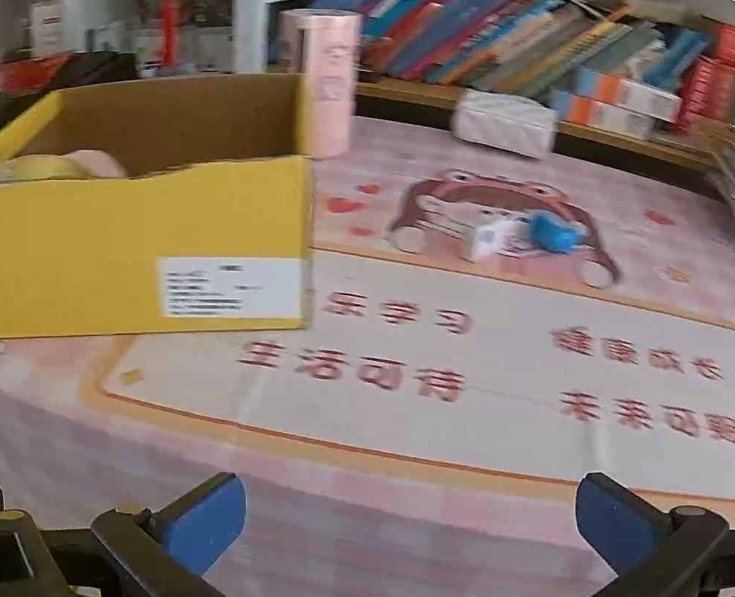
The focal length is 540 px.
<question>What's the as-the-crow-flies distance from the white tissue pack at pixel (506, 122) to the white shipping label at pixel (229, 287)? Answer in cm. No need to be exact.</question>
<answer>45 cm.</answer>
<question>what is distance of the white shipping label at pixel (229, 287) to the camera
Answer in cm. No need to be exact.</question>
<answer>33 cm.</answer>
<question>So how far away from us is the pink checked cloth at pixel (502, 375) in this picture? Answer in cm. No need to be exact.</question>
<answer>33 cm.</answer>
<question>What's the camera's distance to the point at (502, 426)? Answer in cm. No need to be exact.</question>
<answer>30 cm.</answer>
<question>Along the viewing direction, how far away is the pink cylinder-shaped carton at pixel (329, 80)? Answer in cm. No need to be exact.</question>
<answer>55 cm.</answer>
<question>Can you tell me whether the white tissue pack at pixel (506, 122) or the point at (43, 412) is closer to the camera?</question>
<answer>The point at (43, 412).</answer>
